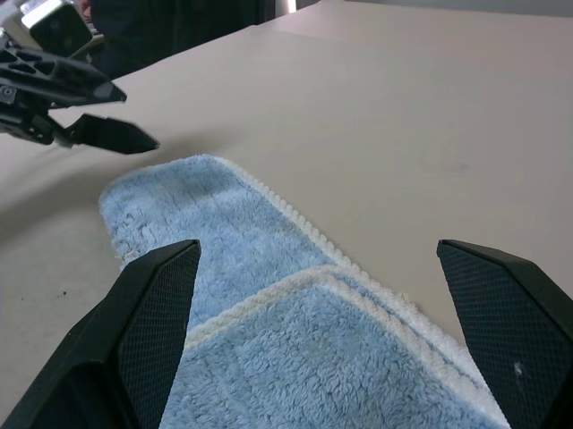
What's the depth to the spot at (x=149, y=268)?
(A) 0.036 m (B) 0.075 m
(B) 0.075 m
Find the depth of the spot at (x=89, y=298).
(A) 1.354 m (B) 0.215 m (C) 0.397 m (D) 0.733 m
(B) 0.215 m
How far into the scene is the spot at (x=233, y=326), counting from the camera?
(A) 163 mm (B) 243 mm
(A) 163 mm
